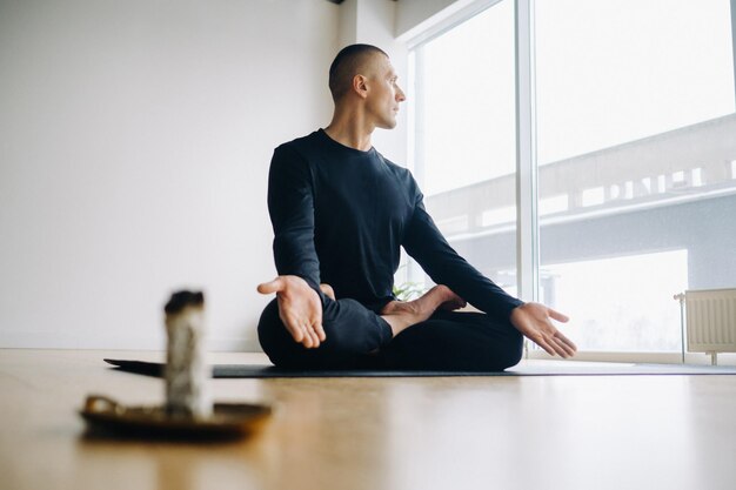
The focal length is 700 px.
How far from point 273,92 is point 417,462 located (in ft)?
19.1

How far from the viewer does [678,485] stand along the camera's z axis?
0.51 meters

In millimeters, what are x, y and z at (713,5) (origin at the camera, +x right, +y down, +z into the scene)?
(2005, -1394, 4074)

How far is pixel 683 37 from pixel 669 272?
1.42 m

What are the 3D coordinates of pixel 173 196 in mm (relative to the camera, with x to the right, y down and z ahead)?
(-1524, -378, 5492)

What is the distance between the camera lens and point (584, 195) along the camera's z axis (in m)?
4.69

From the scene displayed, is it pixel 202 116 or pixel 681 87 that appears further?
pixel 202 116

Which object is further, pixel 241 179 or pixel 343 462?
pixel 241 179

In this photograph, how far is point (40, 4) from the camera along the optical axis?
5160 mm

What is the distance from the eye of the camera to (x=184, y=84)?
5688 millimetres

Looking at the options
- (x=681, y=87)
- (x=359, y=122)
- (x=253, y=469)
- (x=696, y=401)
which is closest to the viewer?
(x=253, y=469)

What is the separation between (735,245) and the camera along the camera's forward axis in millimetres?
3875

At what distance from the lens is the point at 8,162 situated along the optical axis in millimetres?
4906

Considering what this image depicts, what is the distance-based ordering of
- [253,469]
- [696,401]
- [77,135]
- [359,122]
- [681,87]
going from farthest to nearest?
[77,135], [681,87], [359,122], [696,401], [253,469]

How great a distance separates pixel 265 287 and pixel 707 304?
130 inches

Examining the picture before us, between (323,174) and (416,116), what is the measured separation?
4427mm

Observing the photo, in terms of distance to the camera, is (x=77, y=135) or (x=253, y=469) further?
(x=77, y=135)

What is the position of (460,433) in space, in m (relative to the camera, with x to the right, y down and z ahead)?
(0.10, 0.19, 0.72)

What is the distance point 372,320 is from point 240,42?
463 centimetres

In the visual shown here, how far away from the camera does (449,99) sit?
600 cm

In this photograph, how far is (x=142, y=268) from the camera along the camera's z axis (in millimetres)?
5281

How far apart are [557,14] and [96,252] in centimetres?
377

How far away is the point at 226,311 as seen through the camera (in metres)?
5.64
